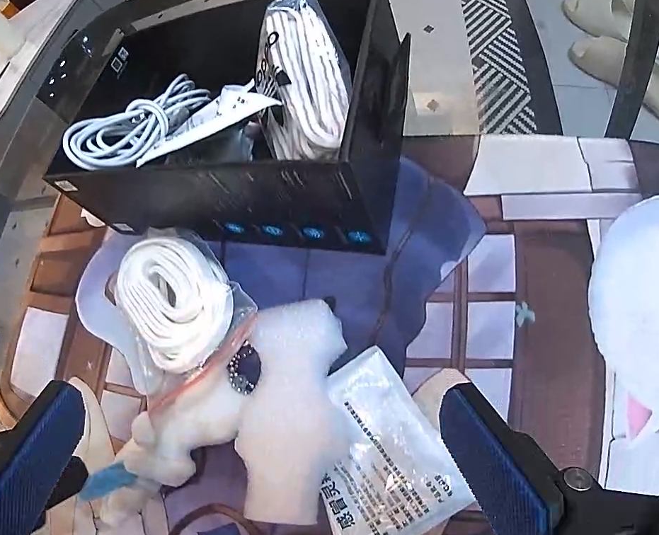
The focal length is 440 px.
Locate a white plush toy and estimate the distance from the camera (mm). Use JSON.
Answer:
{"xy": [185, 434], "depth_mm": 178}

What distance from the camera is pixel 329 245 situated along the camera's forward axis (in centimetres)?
21.0

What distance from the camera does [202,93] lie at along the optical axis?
0.827 feet

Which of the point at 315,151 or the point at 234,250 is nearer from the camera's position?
the point at 315,151

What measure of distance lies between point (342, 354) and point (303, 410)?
4.5 cm

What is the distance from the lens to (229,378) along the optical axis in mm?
185

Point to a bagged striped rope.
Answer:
[302, 88]

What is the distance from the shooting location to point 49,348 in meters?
0.248

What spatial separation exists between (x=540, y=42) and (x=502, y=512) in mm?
858

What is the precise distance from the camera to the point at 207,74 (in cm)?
26.4

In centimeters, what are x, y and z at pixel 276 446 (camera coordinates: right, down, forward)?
(-1.8, 6.5, 14.7)

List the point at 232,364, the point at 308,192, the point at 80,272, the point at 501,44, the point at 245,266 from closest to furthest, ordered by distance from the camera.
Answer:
the point at 308,192 < the point at 232,364 < the point at 245,266 < the point at 80,272 < the point at 501,44

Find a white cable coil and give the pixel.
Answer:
[128,126]

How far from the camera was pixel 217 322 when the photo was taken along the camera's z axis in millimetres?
191

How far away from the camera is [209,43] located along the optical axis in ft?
0.775

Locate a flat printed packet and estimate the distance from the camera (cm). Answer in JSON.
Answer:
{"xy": [391, 470], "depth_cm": 16.1}

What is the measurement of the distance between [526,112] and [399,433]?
66.2 centimetres

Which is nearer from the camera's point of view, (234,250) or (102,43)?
(234,250)

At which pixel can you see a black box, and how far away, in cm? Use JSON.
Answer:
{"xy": [241, 194], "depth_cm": 18.0}

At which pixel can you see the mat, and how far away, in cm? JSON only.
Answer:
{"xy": [559, 200], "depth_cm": 19.0}

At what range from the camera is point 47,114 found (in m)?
0.427

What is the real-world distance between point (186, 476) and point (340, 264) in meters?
0.126

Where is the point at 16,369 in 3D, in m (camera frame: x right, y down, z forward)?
(-0.226, 0.077, 0.252)
